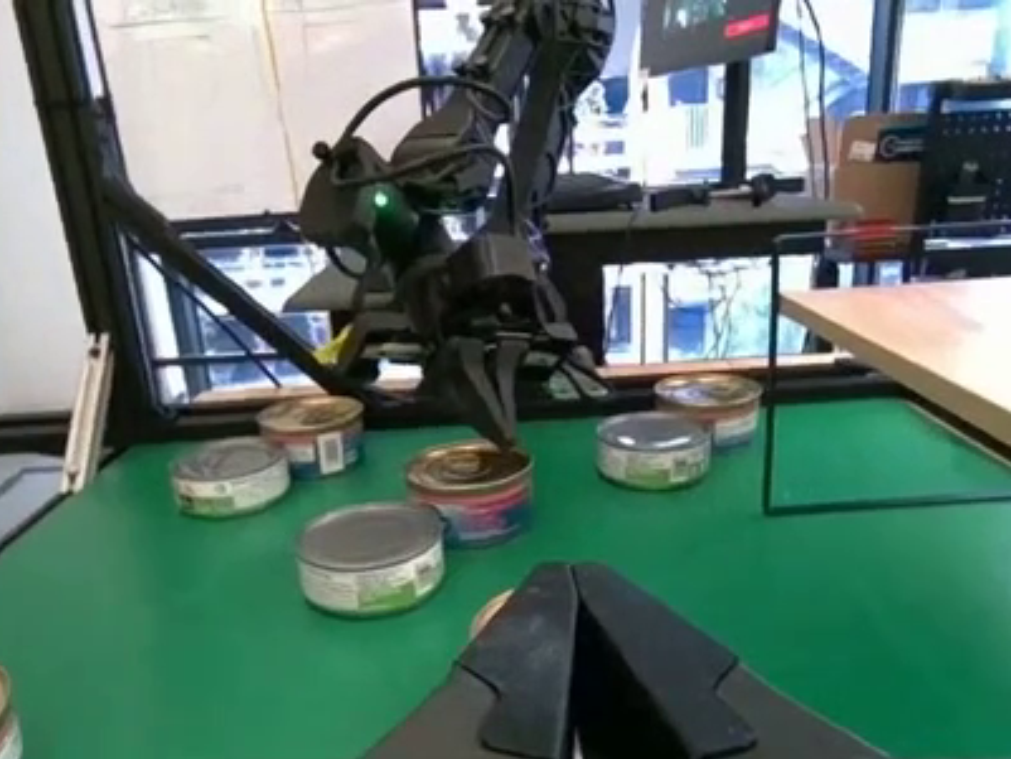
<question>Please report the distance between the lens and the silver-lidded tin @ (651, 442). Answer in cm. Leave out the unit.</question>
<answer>59.5</answer>
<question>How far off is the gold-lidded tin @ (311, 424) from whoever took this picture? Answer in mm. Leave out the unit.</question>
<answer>661</answer>
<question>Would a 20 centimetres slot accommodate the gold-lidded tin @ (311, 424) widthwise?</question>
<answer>Yes.</answer>
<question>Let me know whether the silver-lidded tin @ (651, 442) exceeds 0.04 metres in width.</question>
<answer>Yes.</answer>
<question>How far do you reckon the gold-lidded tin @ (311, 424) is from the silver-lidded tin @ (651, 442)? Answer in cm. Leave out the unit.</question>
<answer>27.0</answer>
